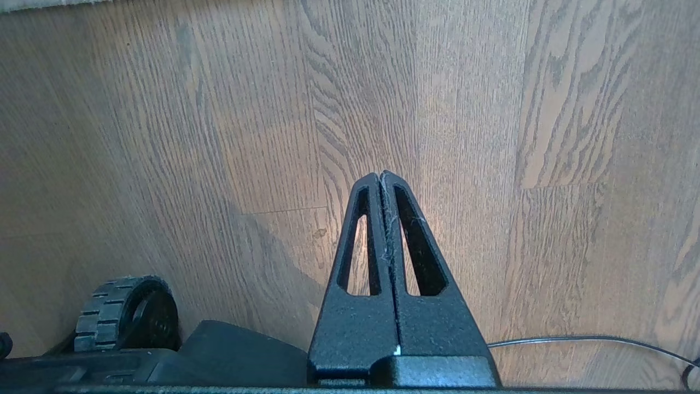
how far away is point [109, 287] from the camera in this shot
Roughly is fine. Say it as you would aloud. four hundred forty-eight millimetres
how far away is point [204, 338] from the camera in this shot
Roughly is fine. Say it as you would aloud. four hundred sixty-six millimetres
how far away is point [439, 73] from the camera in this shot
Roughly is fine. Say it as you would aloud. four hundred one millimetres
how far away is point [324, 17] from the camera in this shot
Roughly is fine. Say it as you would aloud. three hundred eighty-one millimetres
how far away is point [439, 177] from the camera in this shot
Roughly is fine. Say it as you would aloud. four hundred fifty millimetres
